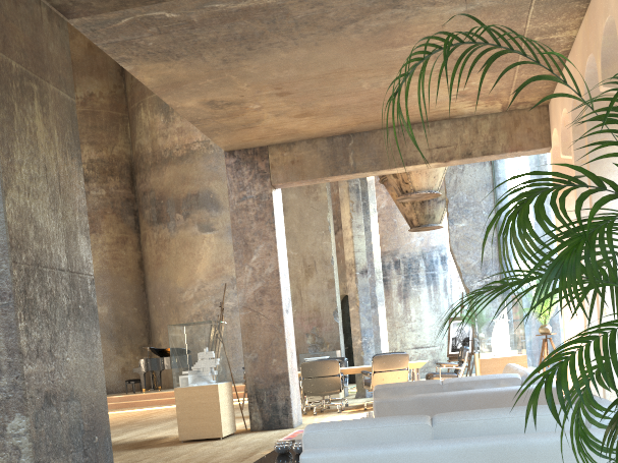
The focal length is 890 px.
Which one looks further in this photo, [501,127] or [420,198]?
[420,198]

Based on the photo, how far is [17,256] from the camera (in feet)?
15.7

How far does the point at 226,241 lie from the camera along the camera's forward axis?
26.5m

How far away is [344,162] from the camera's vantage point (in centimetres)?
1235

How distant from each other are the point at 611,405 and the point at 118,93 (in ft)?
91.5

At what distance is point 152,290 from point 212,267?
2.43 meters

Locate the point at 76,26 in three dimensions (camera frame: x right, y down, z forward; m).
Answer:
(-1.91, -1.65, 7.76)

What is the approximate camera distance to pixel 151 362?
80.7ft

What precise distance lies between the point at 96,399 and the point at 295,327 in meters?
13.8

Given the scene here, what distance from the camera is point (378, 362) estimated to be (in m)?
14.0

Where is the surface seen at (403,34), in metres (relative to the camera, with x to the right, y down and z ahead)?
(0.86, -1.77, 8.81)

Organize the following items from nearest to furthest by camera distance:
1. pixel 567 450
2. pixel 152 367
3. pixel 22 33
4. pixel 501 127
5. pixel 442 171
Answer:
pixel 567 450 → pixel 22 33 → pixel 501 127 → pixel 442 171 → pixel 152 367

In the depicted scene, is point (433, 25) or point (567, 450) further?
point (433, 25)

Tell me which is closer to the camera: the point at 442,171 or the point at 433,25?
the point at 433,25

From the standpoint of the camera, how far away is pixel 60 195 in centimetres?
548

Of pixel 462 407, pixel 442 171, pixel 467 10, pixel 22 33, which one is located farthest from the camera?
pixel 442 171

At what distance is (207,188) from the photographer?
1049 inches

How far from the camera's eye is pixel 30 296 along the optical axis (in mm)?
4857

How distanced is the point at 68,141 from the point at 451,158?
7225 millimetres

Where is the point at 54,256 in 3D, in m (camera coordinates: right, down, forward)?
(-1.49, 0.14, 5.25)

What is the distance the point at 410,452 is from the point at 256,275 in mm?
9100

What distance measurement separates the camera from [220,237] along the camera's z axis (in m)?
26.5

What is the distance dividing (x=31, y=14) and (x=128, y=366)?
22.9 metres
